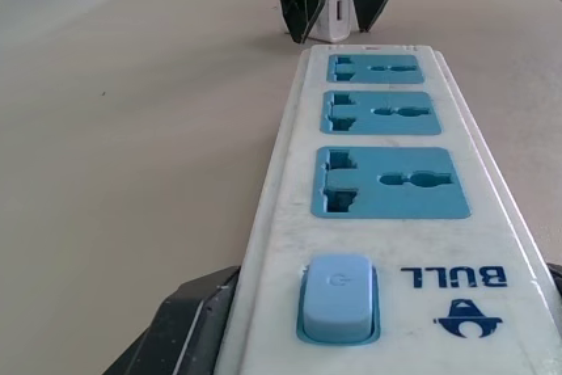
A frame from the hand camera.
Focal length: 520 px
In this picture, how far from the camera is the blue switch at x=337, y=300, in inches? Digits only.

3.2

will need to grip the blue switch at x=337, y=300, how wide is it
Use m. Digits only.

0.012

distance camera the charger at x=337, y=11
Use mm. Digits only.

316

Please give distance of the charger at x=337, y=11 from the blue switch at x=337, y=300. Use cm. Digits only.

28.1

